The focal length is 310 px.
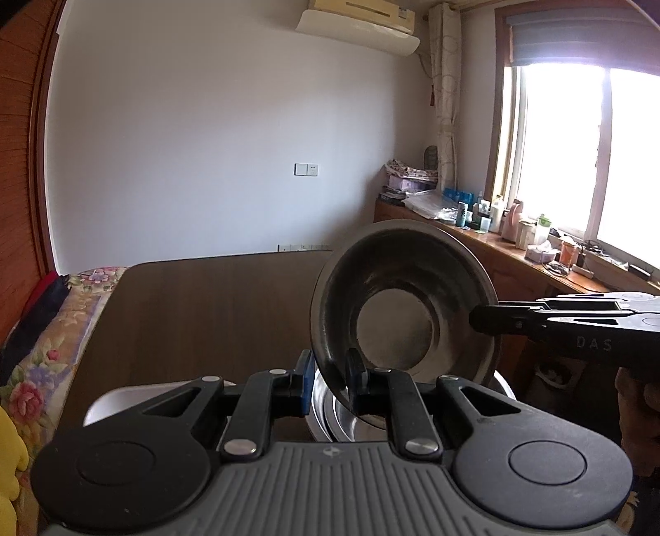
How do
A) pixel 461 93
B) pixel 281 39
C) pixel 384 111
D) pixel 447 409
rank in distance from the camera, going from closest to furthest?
pixel 447 409, pixel 281 39, pixel 461 93, pixel 384 111

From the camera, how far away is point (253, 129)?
1.741 meters

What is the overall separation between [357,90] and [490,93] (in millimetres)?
920

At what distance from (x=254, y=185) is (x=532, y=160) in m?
1.799

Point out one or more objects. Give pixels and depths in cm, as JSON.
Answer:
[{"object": "white plate", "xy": [124, 398], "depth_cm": 20.3}, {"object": "round stainless steel bowl", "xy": [404, 305], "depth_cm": 21.5}, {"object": "dark brown wooden table", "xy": [198, 313], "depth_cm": 39.3}]

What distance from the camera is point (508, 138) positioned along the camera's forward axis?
1538mm

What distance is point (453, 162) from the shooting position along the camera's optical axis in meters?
1.871

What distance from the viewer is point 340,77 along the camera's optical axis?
1.765 metres

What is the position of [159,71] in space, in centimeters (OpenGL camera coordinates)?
(-108.3, 133.9, -132.9)

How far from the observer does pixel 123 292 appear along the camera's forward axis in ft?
1.392

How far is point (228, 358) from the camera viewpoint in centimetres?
31.5

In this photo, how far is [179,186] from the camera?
1713mm

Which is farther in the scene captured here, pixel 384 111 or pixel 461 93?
pixel 384 111

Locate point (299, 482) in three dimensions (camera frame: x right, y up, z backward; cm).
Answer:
(-0.6, -3.8, -5.0)

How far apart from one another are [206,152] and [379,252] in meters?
1.893

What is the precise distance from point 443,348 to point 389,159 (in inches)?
87.21

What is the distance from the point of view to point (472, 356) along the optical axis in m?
0.189

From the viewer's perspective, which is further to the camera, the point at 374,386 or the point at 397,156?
the point at 397,156
